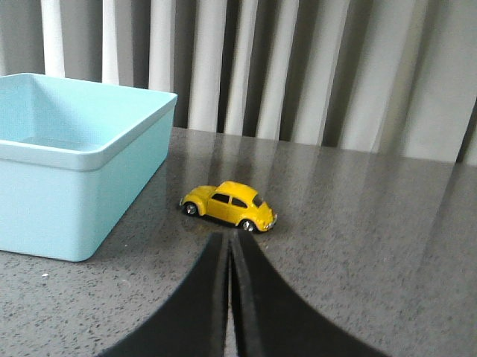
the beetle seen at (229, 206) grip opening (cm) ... 5
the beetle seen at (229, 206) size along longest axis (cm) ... 11
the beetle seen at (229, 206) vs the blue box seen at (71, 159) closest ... blue box
